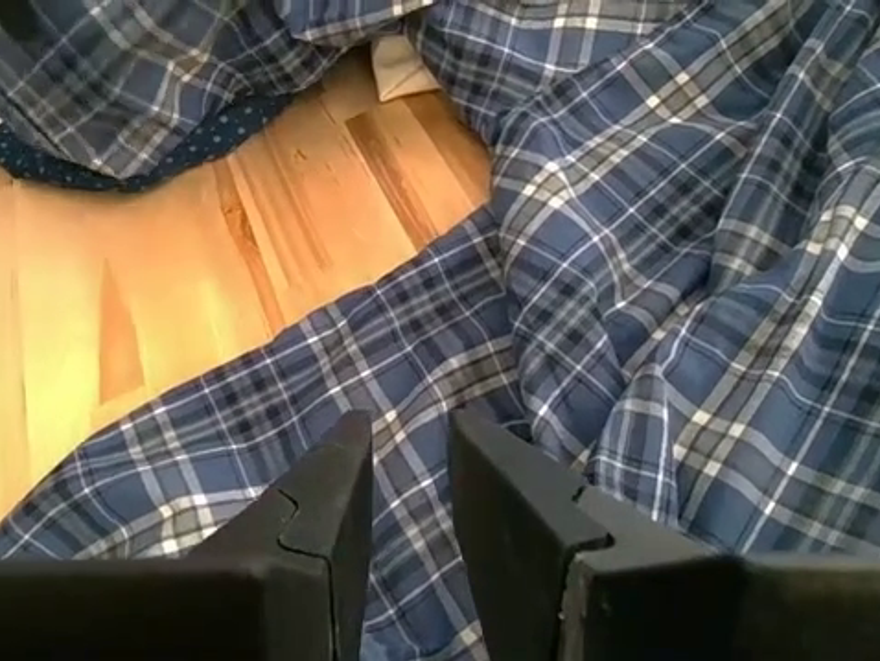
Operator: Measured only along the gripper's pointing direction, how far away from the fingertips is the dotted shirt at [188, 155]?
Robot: 0.358 m.
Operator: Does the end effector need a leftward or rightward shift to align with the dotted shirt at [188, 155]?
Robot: Left.
